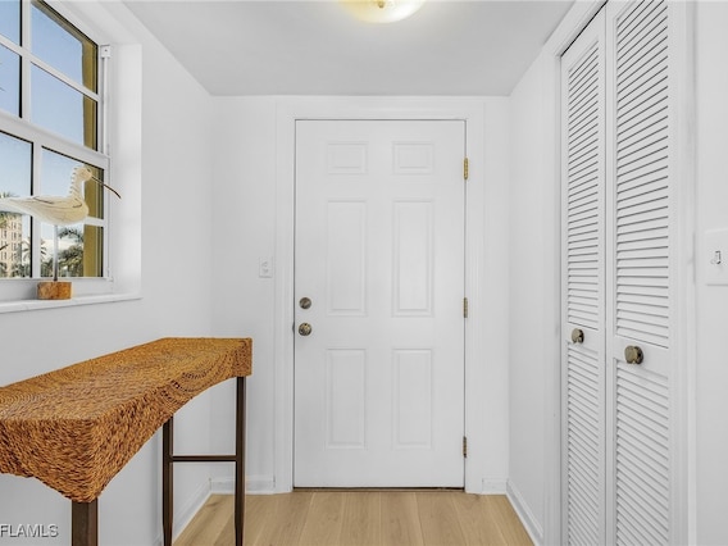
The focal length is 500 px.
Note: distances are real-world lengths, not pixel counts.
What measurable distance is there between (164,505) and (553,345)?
1.71 meters

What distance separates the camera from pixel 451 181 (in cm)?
272

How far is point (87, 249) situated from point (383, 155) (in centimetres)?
153

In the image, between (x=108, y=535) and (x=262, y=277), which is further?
(x=262, y=277)

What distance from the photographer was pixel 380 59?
7.38 ft

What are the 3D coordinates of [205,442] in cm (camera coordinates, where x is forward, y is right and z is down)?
(263, -82, 88)

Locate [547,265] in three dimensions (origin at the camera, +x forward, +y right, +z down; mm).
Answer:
(2078, 772, -29)

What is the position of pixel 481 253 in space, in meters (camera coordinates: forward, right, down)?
(2.69, 0.63, -0.11)

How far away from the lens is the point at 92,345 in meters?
1.66

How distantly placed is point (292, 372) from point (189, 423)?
1.89 feet

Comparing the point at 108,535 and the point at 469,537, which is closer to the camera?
the point at 108,535

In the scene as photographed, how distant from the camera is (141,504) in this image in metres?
1.97

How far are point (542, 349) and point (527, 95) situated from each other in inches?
47.4

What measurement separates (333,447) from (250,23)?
6.82 feet

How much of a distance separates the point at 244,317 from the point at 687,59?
7.29 ft

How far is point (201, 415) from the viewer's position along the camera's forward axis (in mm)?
2560

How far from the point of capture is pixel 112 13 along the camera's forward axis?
177cm

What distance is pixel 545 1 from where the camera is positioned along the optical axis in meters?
1.77

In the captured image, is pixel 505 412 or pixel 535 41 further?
pixel 505 412

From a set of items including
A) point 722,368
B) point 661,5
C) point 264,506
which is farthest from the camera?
point 264,506

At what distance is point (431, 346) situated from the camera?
2.72m

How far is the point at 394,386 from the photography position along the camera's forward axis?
8.93ft

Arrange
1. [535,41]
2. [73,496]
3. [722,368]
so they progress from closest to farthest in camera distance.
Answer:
[73,496], [722,368], [535,41]
